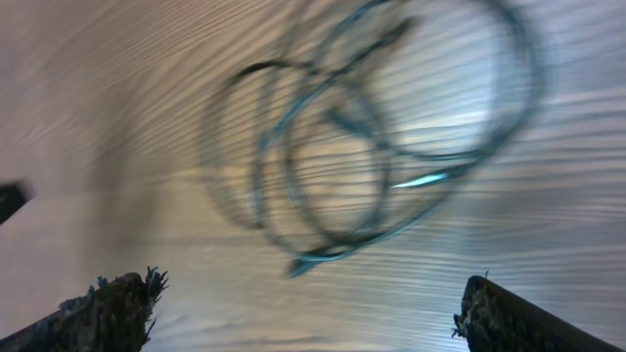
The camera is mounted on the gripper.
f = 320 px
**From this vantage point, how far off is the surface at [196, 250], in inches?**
approximately 13.5 inches

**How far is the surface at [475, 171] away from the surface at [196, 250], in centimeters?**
approximately 28.4 centimeters

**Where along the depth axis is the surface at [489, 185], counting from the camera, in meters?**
approximately 0.197 meters

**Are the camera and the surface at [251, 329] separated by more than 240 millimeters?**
yes

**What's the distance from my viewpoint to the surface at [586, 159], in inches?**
approximately 6.8 inches

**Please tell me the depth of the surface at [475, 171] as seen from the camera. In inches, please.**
approximately 7.9 inches

